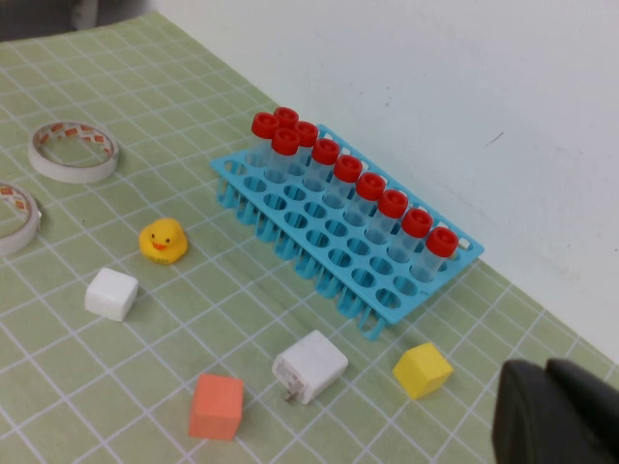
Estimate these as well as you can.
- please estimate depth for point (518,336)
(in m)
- ~0.675 m
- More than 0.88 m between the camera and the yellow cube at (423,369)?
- nope
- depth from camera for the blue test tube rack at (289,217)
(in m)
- ~0.642 m
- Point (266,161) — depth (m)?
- ~0.682 m
